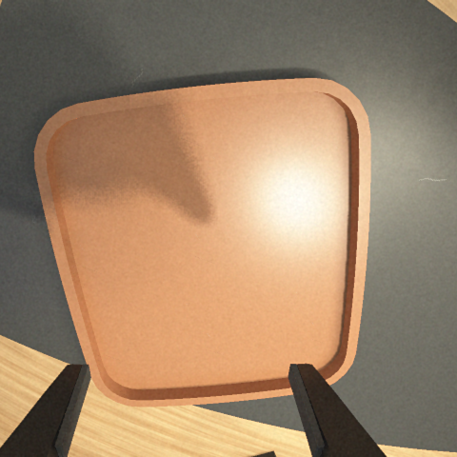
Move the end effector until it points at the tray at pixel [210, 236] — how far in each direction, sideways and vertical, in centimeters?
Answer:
right 1.2, up 1.6
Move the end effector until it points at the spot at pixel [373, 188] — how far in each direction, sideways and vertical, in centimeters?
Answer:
right 10.5, up 4.5
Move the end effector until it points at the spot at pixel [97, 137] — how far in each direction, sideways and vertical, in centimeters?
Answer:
left 4.8, up 7.1
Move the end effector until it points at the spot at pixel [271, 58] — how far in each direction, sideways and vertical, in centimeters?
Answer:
right 4.2, up 11.2
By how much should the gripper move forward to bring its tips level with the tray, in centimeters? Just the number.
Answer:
9.4
